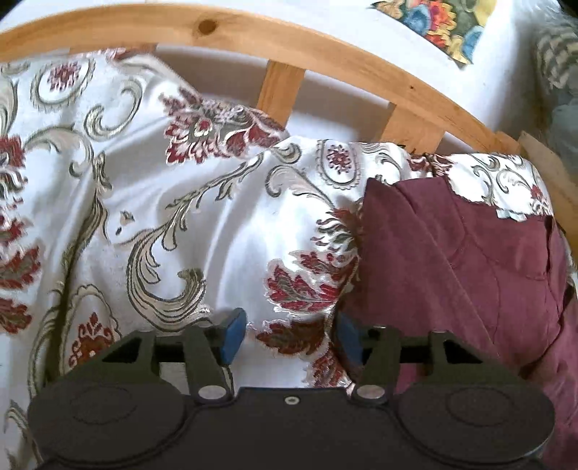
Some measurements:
estimated depth of the surface at x=137, y=276: 15.4 cm
greater camera distance (the surface at x=65, y=299, the surface at x=391, y=165): the surface at x=391, y=165
est. distance the surface at x=275, y=172 to the surface at x=418, y=169: 21.5 cm
line length the surface at x=65, y=299 to the surface at x=391, y=165: 36.5 cm
camera-to-surface at x=369, y=380 distance: 6.2 cm
closer to camera (the surface at x=418, y=169 vs the surface at x=275, y=172): the surface at x=275, y=172
the surface at x=120, y=169 distance from lens: 17.9 cm
line length the surface at x=137, y=276 to the surface at x=120, y=169: 9.3 cm
